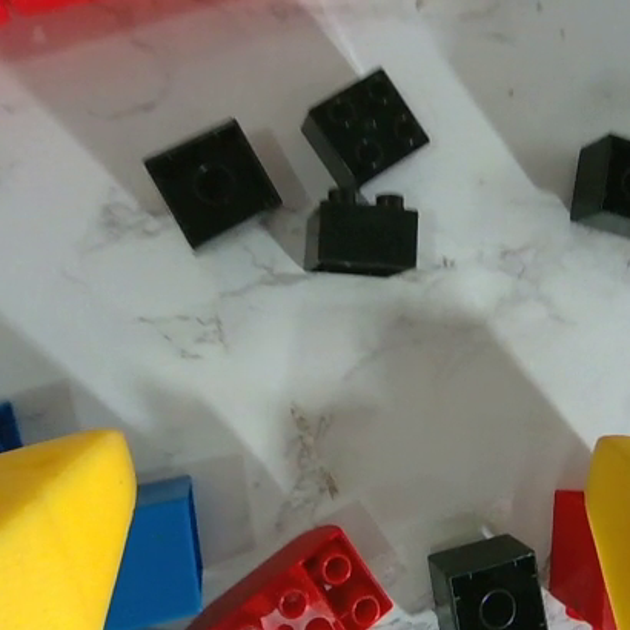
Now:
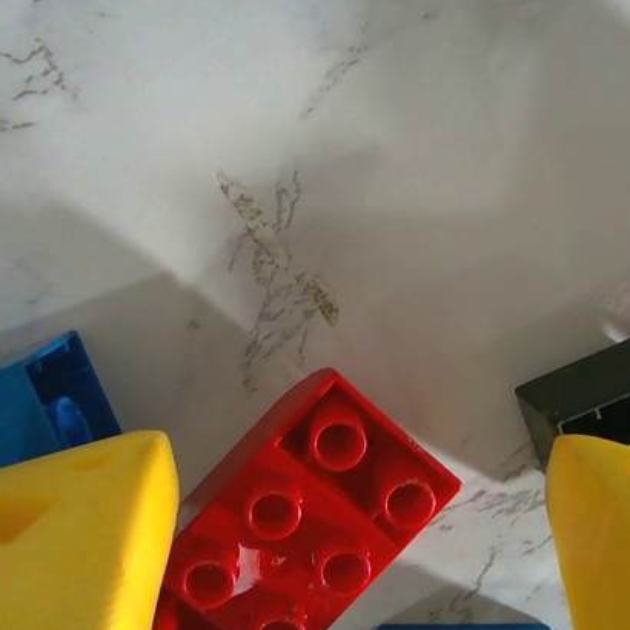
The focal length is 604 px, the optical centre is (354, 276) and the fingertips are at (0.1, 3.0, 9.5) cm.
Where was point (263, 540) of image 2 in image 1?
[282, 620]
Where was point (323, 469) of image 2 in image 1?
[325, 582]
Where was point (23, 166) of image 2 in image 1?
[188, 378]
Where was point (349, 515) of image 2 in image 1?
[329, 614]
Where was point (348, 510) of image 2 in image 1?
[328, 611]
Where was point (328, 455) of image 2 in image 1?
[328, 574]
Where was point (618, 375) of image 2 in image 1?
[483, 556]
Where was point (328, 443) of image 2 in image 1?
[330, 567]
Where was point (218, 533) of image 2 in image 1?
[259, 611]
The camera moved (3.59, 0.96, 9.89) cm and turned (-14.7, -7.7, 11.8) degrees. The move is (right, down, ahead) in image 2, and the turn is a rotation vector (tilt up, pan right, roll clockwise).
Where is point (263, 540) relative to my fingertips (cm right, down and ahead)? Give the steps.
Same point in image 1: (282, 620)
Lens distortion: small
Without the rotation = (282, 620) rotated by (14.7, 7.7, -11.8) degrees = (416, 437)
Parallax in x = 416 - 263 = 153 px
Pixels from centre = 416 - 354 = 62 px
Depth = (focal length · move right - pixels from centre · move ahead) / parallax = (604 · 3.59 - 62 · 9.89) / 153 = (2168.36 - 613.18) / 153 = 1555.18 / 153 = 10.2 cm
Right of the camera = (x - centre x) · depth / focal length = (263 - 354) · 10.2 / 604 = -1.5 cm
Down from the camera = (y - centre y) · depth / focal length = (540 - 276) · 10.2 / 604 = 4.5 cm
From the fingertips = (right, down, depth) - fingertips = (-1.5, 4.5, 10.2) - (0.1, 3.0, 9.5) = (-1.6, 1.5, 0.7) cm
Between the fingers? maybe
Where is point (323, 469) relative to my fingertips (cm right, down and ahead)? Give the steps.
Same point in image 1: (325, 582)
Lens distortion: small
Without the rotation = (325, 582) rotated by (14.7, 7.7, -11.8) degrees = (448, 400)
Parallax in x = 448 - 323 = 125 px
Pixels from centre = 448 - 354 = 94 px
Depth = (focal length · move right - pixels from centre · move ahead) / parallax = (604 · 3.59 - 94 · 9.89) / 125 = (2168.36 - 929.66) / 125 = 1238.7 / 125 = 9.9 cm
Right of the camera = (x - centre x) · depth / focal length = (323 - 354) · 9.9 / 604 = -0.5 cm
Down from the camera = (y - centre y) · depth / focal length = (469 - 276) · 9.9 / 604 = 3.2 cm
From the fingertips = (right, down, depth) - fingertips = (-0.5, 3.2, 9.9) - (0.1, 3.0, 9.5) = (-0.6, 0.2, 0.4) cm
Between the fingers? yes
